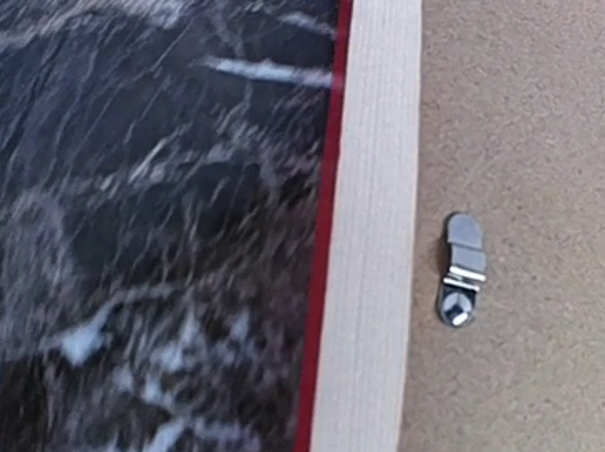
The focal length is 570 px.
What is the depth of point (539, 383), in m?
0.110
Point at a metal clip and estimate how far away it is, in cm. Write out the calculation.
Location: (466, 277)
Opposite edges: (457, 327), (469, 215)
Size in pixels = sqrt((469 - 457)**2 + (327 - 215)**2) = 113 px
Physical size ~ 2.3 cm
Depth = focal length * physical size / size in pixels = 570 * 2.3 / 113 = 11.6 cm
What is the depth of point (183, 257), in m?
0.113
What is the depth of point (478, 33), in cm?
12.3
